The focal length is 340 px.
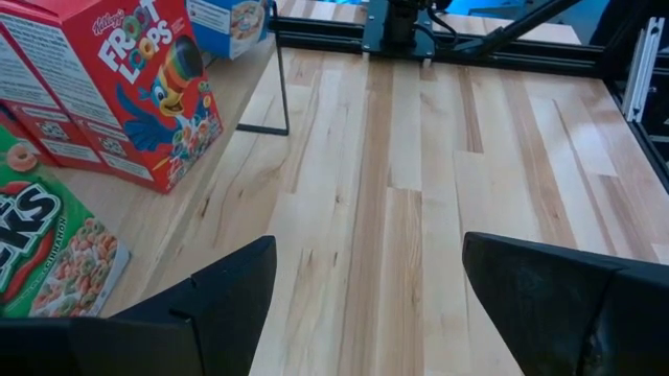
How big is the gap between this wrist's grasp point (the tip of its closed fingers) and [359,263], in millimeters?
266

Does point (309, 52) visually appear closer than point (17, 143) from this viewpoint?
No

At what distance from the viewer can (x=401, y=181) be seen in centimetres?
44.1

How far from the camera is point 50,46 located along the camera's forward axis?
0.494ft

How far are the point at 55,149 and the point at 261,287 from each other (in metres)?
0.223

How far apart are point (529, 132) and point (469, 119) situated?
0.290ft

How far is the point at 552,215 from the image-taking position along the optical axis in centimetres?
41.3

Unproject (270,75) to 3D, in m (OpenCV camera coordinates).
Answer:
(-0.115, -0.196, 0.573)

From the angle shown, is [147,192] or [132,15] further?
[147,192]

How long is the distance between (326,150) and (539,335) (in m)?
0.411

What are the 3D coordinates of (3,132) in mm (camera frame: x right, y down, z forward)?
(-123, -22, 124)

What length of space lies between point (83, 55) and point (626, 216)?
0.551 meters

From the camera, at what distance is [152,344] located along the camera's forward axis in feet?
0.159

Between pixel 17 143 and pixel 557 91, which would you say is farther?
pixel 557 91

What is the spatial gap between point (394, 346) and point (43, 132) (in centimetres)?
32.0

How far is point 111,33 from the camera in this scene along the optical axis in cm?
15.8

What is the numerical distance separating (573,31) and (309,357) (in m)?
0.790

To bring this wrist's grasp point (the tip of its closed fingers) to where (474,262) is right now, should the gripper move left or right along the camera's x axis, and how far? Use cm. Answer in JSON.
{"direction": "right", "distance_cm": 3.0}

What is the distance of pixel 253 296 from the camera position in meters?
0.086

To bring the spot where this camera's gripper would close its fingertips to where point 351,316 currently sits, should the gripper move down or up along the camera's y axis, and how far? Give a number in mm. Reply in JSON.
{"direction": "down", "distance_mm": 105}

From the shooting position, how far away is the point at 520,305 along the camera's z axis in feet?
0.259

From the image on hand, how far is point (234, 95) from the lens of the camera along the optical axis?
0.301 metres

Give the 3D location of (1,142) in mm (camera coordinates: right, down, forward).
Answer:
(-124, -18, 123)

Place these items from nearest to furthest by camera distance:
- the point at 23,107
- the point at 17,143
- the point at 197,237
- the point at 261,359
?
the point at 17,143 < the point at 23,107 < the point at 261,359 < the point at 197,237

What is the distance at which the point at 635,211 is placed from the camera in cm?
42.2

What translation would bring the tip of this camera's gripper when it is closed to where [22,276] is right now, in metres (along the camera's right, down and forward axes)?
(-0.139, 0.016, 0.027)

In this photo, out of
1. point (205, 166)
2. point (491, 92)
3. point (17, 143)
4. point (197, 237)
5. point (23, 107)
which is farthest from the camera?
point (491, 92)
